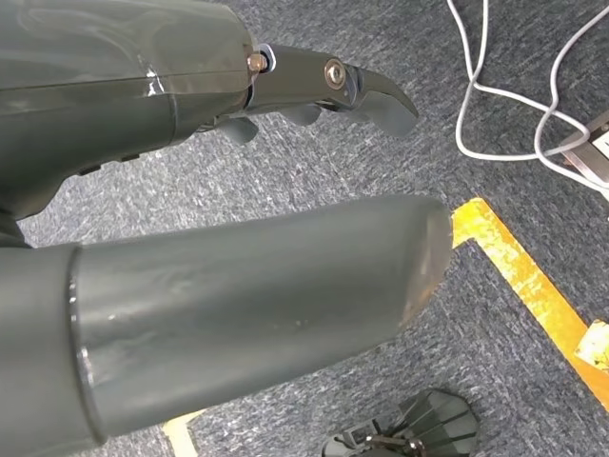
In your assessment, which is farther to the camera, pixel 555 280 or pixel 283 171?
pixel 283 171

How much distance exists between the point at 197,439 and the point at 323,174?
1.656 ft

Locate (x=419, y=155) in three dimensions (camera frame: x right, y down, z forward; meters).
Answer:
(0.180, -0.114, 0.648)

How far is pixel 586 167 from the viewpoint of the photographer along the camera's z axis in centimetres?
54.7

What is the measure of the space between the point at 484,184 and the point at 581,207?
125 millimetres

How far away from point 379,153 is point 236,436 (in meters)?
0.52

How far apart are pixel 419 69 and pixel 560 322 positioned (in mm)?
435

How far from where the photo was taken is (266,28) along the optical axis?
2.714ft

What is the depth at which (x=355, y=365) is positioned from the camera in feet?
2.04

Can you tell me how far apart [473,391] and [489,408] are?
0.03 metres

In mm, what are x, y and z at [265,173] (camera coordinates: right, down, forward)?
(-71, -101, 755)

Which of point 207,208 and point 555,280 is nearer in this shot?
point 555,280

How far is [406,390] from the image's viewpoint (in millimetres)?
585

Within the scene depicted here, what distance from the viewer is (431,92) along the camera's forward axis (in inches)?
26.05

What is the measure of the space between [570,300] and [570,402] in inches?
4.96

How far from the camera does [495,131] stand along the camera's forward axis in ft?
2.00

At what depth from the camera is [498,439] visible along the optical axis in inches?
20.79

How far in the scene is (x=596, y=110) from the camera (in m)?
0.56

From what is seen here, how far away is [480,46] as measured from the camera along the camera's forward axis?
2.114 ft

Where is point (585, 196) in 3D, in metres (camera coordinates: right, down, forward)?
(0.374, -0.043, 0.546)
